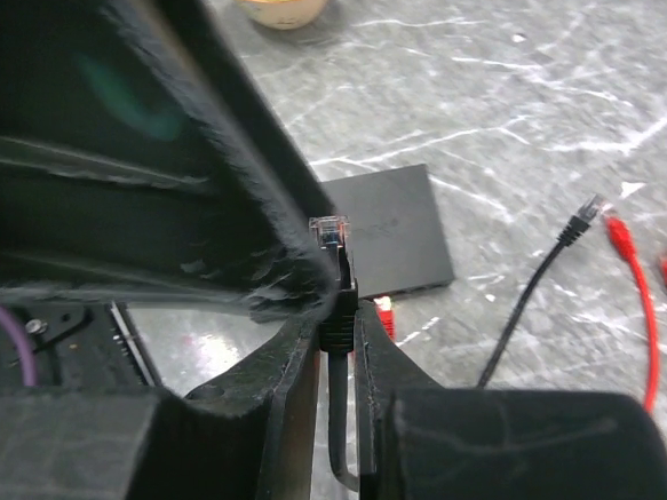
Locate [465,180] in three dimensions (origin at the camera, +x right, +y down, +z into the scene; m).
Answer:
(0.114, -0.061, 0.387)

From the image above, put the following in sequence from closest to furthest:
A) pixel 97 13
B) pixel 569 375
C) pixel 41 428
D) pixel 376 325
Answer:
pixel 41 428, pixel 97 13, pixel 376 325, pixel 569 375

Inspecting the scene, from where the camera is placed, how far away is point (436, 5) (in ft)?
1.448

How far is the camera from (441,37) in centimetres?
43.1

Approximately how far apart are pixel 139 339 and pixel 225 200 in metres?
0.317

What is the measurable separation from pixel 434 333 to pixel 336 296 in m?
0.239

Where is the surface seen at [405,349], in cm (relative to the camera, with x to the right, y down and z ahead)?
(5.7, 7.8, 35.0)

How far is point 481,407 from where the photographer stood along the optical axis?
0.107 feet

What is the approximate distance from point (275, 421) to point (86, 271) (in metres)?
0.051

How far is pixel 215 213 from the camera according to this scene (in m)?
0.090

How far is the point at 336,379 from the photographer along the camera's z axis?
0.141m

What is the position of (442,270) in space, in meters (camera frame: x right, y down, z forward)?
(0.083, 0.016, 0.340)

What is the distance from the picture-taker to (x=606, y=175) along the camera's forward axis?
1.252 feet

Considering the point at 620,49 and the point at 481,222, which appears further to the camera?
the point at 620,49

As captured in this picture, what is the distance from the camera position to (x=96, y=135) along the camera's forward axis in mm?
82

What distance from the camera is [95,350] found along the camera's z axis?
1.184 ft

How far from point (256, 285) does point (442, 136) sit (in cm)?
34.1

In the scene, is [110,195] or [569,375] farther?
[569,375]

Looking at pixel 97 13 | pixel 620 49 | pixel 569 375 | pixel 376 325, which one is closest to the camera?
pixel 97 13

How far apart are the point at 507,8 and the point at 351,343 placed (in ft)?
1.424

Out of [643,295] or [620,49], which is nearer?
[643,295]

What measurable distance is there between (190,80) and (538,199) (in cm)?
36.3

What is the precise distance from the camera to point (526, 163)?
38.9 cm
